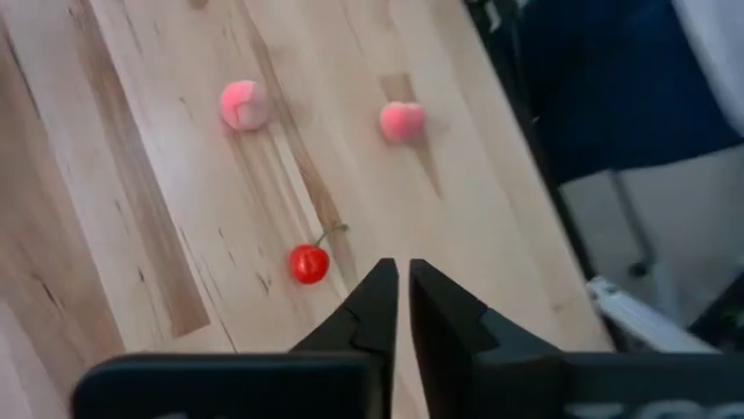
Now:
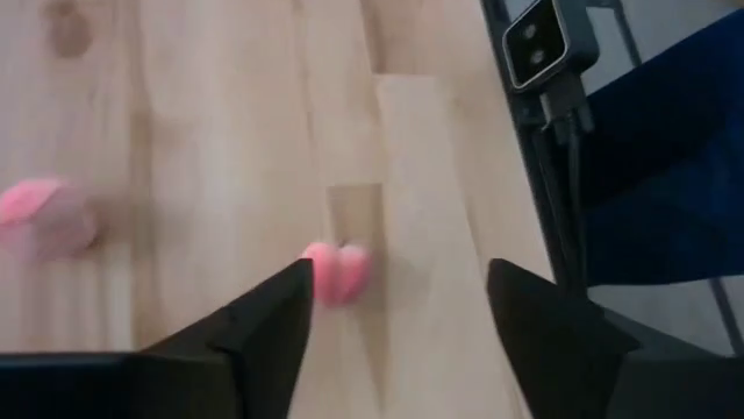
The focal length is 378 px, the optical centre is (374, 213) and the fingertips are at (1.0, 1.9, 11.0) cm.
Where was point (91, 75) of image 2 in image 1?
[217, 19]
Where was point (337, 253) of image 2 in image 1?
[404, 108]
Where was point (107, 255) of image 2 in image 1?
[270, 130]
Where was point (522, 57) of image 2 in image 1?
out of view
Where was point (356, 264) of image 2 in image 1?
[414, 114]
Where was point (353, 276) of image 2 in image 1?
[416, 120]
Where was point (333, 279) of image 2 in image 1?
[406, 123]
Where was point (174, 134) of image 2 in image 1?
[281, 55]
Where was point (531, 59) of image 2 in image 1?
out of view
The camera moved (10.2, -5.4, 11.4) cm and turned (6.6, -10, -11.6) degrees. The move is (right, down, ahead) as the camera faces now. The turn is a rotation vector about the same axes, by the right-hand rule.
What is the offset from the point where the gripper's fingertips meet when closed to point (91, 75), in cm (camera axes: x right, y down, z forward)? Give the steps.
In image 1: (217, 19)
Lens distortion: small
With the camera's turn undone = (217, 19) rotated by (-6.6, 10, 11.6) degrees = (329, 60)
Shift in x = 329 - 91 = 238 px
Pixels from centre = 329 - 374 = -45 px
Depth = (focal length · move right - pixels from centre · move ahead) / shift = (378 · 10.2 - (-45) · 11.4) / 238 = (3855.6 - (-513)) / 238 = 4368.6 / 238 = 18.4 cm
Right of the camera ≈ -14.0 cm
Down from the camera ≈ -6.8 cm
Offset = (right, down, depth) - fingertips = (-14.0, -6.8, 18.4) - (1.0, 1.9, 11.0) = (-15.0, -8.7, 7.4) cm
Between the fingers? no
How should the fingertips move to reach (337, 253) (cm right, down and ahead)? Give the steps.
In image 1: (404, 108)
Lens distortion: small
With the camera's turn undone = (404, 108) rotated by (-6.6, 10, 11.6) degrees = (487, 166)
Shift in x = 487 - 337 = 150 px
Pixels from centre = 487 - 374 = 113 px
Depth = (focal length · move right - pixels from centre · move ahead) / shift = (378 · 10.2 - 113 · 11.4) / 150 = (3855.6 - 1288.2) / 150 = 2567.4 / 150 = 17.1 cm
Right of the camera = (x - centre x) · depth / focal length = (337 - 374) · 17.1 / 378 = -1.7 cm
Down from the camera = (y - centre y) · depth / focal length = (253 - 213) · 17.1 / 378 = 1.8 cm
Offset = (right, down, depth) - fingertips = (-1.7, 1.8, 17.1) - (1.0, 1.9, 11.0) = (-2.7, -0.1, 6.1) cm
Between the fingers? no
